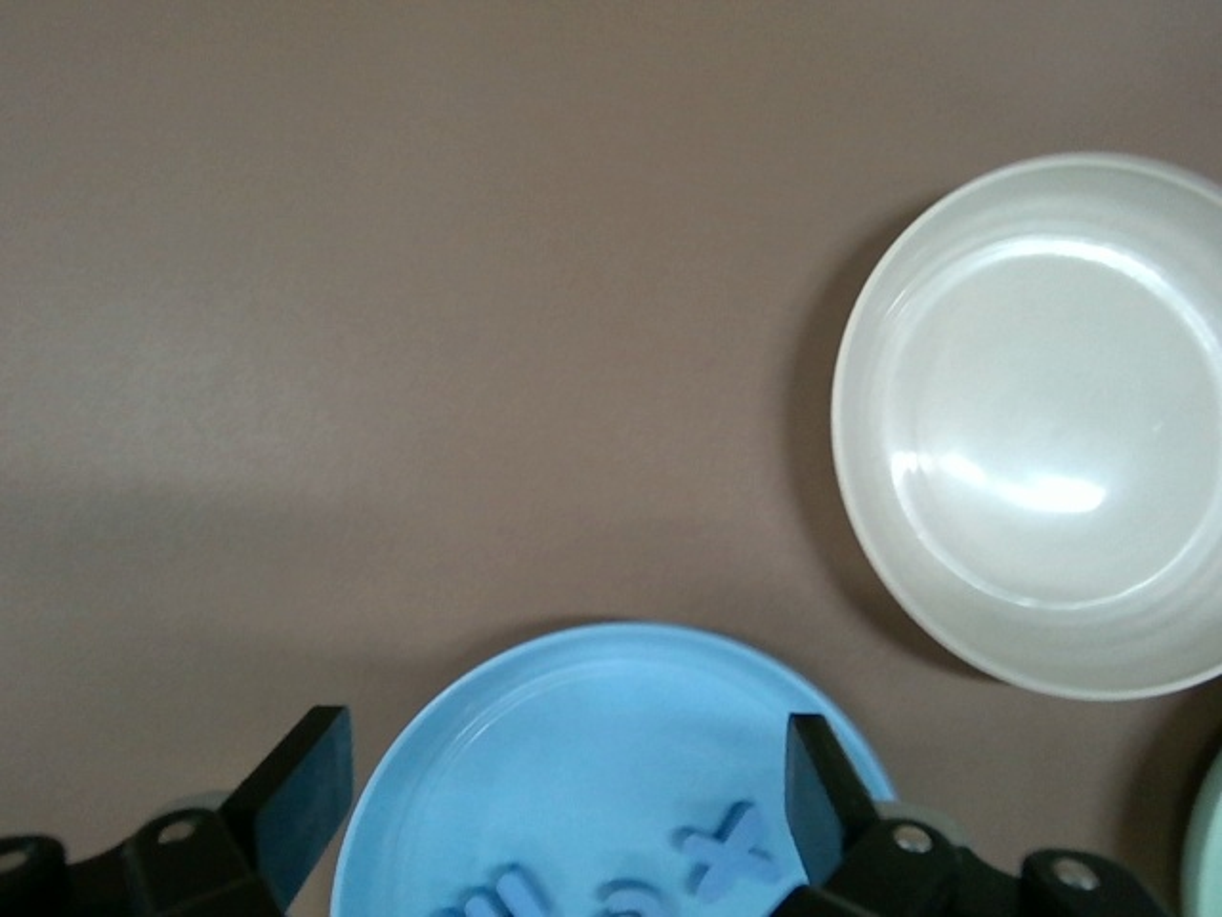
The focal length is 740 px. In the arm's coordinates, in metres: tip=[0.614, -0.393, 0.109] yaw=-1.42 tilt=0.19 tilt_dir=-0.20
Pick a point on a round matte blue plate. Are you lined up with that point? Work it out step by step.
Round matte blue plate: at (575, 719)
Where the gripper would land: (570, 670)
Error right in the image ~ 0.002 m
Error up in the image ~ -0.020 m
Image right, in the arm's axes = (cos(yaw), sin(yaw)) = (cos(-1.42), sin(-1.42)) = (0.150, -0.989)
Image up, in the arm's axes = (-sin(yaw), cos(yaw)) = (0.989, 0.150)
Move = error right * image right + error up * image up = 0.002 * (0.150, -0.989) + (-0.020) * (0.989, 0.150) = (-0.019, -0.005) m
New position = tip + move = (0.614, -0.393) + (-0.019, -0.005) = (0.595, -0.398) m
Distance to move = sqrt((-0.019)**2 + (-0.005)**2) = 0.01965 m
Lined up (within 0.02 m)? 0.01965 < 0.02, so yes
